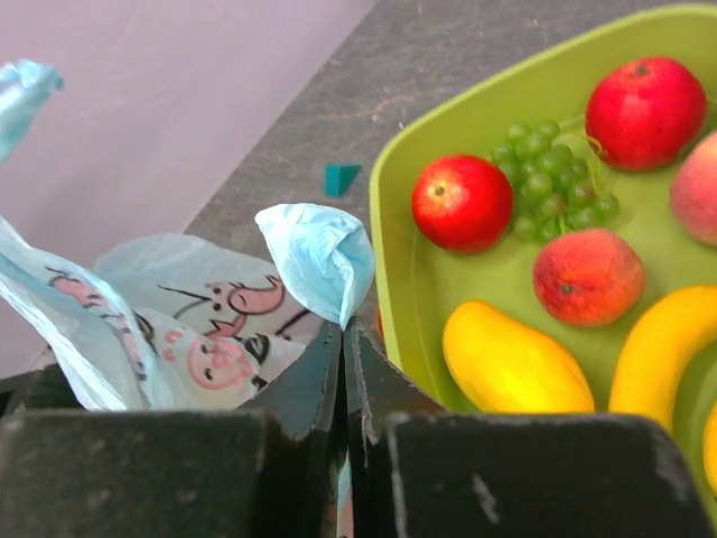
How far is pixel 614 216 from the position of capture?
357 millimetres

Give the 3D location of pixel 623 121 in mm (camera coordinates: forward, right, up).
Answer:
(342, 186, 103)

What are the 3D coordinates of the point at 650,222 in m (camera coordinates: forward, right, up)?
(0.352, 0.210, 0.033)

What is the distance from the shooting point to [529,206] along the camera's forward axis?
0.380 meters

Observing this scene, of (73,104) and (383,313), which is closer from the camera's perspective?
(383,313)

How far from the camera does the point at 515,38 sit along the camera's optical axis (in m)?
0.544

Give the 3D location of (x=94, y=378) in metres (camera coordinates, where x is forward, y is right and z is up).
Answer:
(0.214, -0.119, -0.049)

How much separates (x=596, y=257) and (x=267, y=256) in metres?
0.354

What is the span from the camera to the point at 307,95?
704 millimetres

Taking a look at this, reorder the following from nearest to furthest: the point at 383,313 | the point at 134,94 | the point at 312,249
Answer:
the point at 312,249, the point at 383,313, the point at 134,94

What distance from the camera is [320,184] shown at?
57.3 centimetres

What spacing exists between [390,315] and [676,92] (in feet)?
0.798

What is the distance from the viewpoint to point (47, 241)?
0.632 metres

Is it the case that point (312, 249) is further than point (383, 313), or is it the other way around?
point (383, 313)

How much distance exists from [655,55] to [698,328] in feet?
0.710

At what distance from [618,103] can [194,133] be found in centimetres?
57.4

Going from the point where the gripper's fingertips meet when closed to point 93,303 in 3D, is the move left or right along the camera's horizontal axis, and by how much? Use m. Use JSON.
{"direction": "left", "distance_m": 0.128}

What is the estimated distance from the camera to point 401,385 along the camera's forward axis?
90mm

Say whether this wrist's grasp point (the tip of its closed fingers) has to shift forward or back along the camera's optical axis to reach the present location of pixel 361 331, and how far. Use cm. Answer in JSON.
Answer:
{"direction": "back", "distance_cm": 2.3}

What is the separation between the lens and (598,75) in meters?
0.389

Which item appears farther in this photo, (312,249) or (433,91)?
(433,91)

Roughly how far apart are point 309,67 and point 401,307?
0.607 m

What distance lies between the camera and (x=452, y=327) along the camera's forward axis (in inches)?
13.19

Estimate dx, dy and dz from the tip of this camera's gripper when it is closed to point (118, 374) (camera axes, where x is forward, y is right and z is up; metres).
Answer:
(0.075, -0.109, -0.032)

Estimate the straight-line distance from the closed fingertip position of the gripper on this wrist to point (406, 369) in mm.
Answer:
162

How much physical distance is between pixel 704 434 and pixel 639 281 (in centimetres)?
9.4

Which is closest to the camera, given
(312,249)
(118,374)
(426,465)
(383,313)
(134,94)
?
(426,465)
